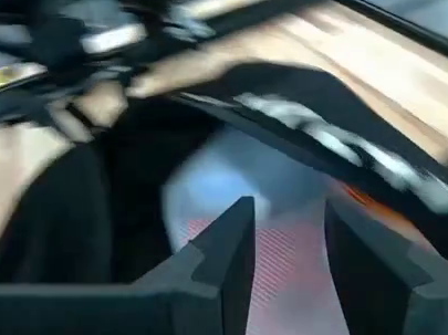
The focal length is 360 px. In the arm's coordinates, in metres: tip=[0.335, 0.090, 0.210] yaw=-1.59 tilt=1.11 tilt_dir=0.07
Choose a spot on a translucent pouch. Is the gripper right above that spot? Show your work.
Translucent pouch: pixel (271, 244)
Going straight down, the gripper lands: below the image
Offset right in the image ≈ -0.033 m
Offset up in the image ≈ 0.112 m
Image right, in the arm's axes = (cos(yaw), sin(yaw)) = (cos(-1.59), sin(-1.59)) = (-0.019, -1.000)
Image up, in the arm's axes = (-sin(yaw), cos(yaw)) = (1.000, -0.019)
Move = offset right × image right + offset up × image up = -0.033 × (-0.019, -1.000) + 0.112 × (1.000, -0.019) = (0.113, 0.031) m
Target = tip + move = (0.335, 0.090) + (0.113, 0.031) = (0.448, 0.121) m
Length of the move = √(0.113² + 0.031²) = 0.117 m
Lined up (within 0.02 m)? 0.117 ≥ 0.02, so no
